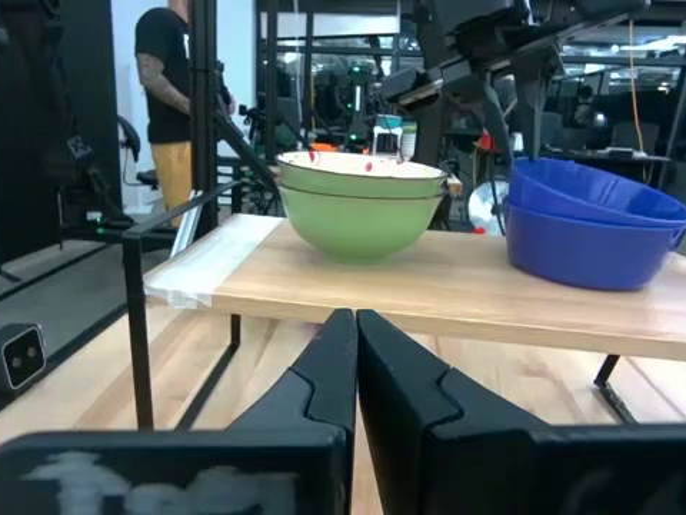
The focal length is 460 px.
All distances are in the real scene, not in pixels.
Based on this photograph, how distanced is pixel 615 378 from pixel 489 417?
510 mm

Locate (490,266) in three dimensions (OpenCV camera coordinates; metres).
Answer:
(0.109, 0.007, 0.348)

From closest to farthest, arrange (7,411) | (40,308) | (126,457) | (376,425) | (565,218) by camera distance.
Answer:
(126,457)
(376,425)
(565,218)
(7,411)
(40,308)

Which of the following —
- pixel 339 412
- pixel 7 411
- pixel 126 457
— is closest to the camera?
pixel 126 457

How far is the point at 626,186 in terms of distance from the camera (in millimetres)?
374

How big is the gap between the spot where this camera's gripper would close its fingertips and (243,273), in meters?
0.203

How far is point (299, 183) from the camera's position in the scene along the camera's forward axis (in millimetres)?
288

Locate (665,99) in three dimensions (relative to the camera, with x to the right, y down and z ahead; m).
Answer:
(2.160, -1.059, 3.190)

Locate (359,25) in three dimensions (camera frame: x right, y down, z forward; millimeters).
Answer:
(103, -1491, 2985)

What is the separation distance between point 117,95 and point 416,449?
3.016 m

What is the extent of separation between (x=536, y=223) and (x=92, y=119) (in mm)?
2700

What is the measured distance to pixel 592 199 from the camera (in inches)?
14.82

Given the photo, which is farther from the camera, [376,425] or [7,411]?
[7,411]

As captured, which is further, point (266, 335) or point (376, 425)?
point (266, 335)

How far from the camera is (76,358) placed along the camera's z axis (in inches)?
18.04

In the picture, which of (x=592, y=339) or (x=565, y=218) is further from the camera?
(x=565, y=218)

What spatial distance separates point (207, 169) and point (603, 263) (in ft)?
1.900

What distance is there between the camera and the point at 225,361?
46.7 cm

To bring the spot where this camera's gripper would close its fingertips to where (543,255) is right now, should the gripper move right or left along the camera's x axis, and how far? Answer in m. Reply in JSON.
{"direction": "right", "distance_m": 0.128}

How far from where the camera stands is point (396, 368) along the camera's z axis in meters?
0.077

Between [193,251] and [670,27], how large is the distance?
3851 millimetres

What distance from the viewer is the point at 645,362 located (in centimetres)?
51.9

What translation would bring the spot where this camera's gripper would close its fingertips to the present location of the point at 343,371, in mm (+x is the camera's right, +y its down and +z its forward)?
(-6, -1, -35)

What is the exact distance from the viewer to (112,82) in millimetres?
2564

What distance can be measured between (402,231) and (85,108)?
264.3 cm

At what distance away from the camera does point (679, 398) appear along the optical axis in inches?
17.93

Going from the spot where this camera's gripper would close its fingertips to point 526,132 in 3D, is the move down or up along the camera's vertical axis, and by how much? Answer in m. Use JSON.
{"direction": "up", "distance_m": 0.116}
